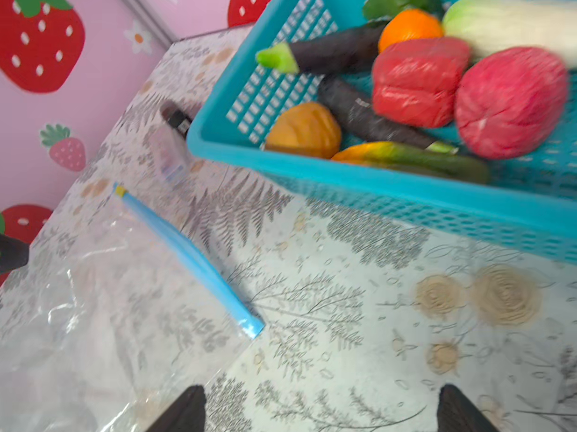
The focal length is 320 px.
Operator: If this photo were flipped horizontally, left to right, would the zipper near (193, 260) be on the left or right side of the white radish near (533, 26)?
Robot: Right.
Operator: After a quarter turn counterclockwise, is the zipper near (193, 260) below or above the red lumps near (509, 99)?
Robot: Below.
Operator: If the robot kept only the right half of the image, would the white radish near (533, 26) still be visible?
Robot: Yes.
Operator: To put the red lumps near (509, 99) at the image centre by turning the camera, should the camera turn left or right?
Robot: Right.
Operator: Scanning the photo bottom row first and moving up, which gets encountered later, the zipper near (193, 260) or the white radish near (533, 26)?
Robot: The white radish.
